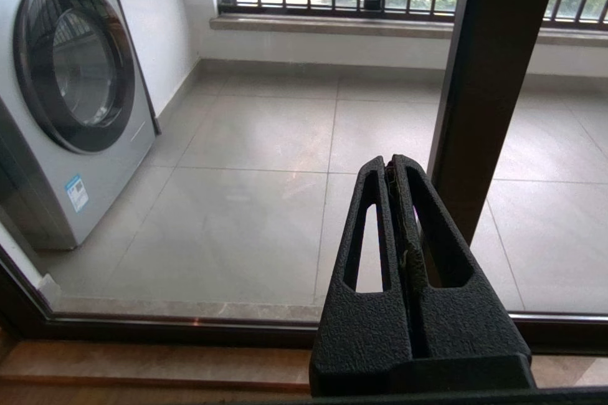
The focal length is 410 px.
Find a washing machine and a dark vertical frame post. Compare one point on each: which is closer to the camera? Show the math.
Washing machine: at (66, 126), depth ≈ 109.4 cm
Dark vertical frame post: at (498, 23), depth ≈ 49.6 cm
Compare the depths: 49.6 < 109.4
Closer to the camera: dark vertical frame post
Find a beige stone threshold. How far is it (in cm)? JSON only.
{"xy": [246, 22], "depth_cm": 207.0}
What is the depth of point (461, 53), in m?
0.539
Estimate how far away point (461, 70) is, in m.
0.547
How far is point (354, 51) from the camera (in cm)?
215.7
